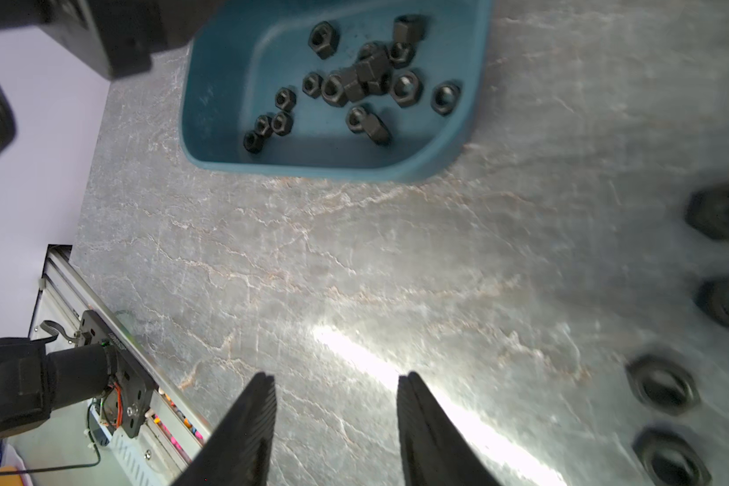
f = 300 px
- depth reading for the black nut located at (662, 383): 13.7 cm
- forward reach from the fingertips to the shallow teal-blue plastic storage box located at (252, 55): 26.7 cm
- wrist-cam TCP alignment to the shallow teal-blue plastic storage box located at (252, 55): 8.0 cm left, 9.5 cm up
- the black nut located at (662, 383) horizontal side vs hand: Right
